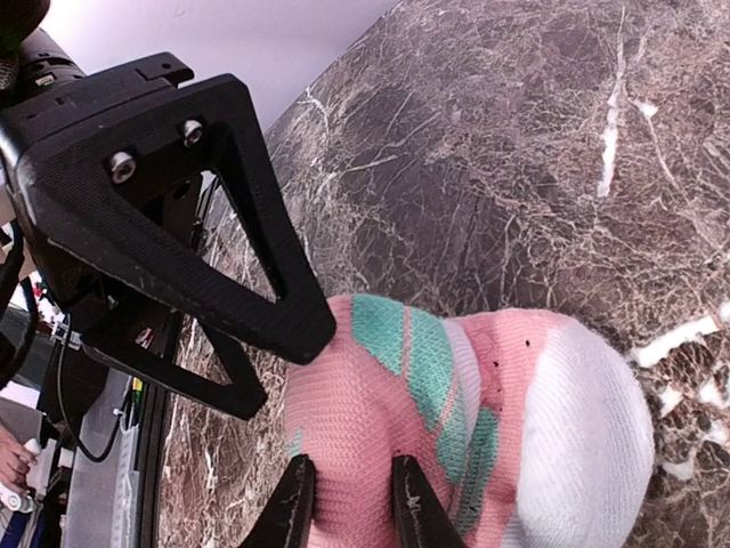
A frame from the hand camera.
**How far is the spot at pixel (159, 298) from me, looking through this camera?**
76 mm

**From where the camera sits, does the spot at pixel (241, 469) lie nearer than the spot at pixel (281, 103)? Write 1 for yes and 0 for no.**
1

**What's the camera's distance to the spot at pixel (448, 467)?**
87 mm

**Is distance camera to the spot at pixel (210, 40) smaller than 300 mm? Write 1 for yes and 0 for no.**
0

